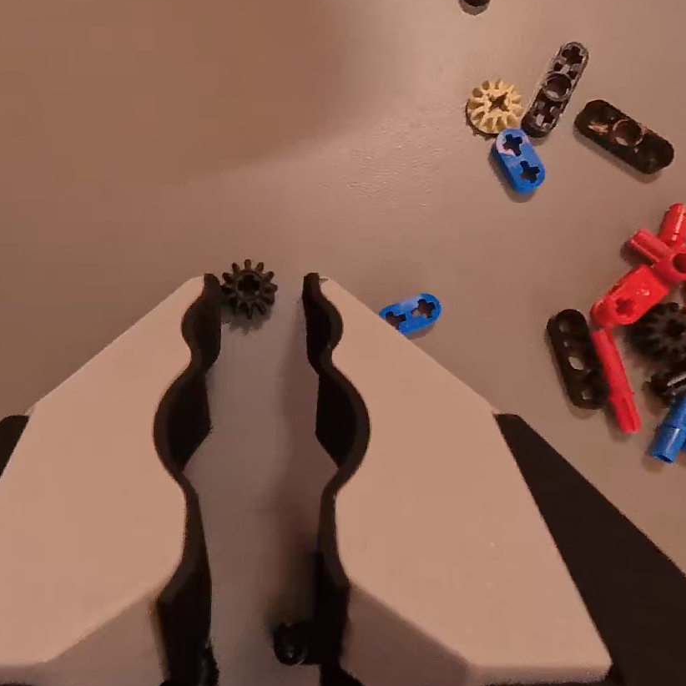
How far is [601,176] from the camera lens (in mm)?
169

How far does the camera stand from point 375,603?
0.228 ft

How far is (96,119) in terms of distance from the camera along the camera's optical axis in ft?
0.521

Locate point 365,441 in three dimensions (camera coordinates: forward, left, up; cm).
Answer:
(9.1, -0.2, -1.3)

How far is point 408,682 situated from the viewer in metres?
0.070

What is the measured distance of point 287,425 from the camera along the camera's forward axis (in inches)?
6.16

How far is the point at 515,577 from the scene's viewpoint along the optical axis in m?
0.074

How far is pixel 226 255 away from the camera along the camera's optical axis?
159 mm

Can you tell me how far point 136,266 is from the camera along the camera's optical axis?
156 mm

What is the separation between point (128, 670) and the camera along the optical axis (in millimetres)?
67
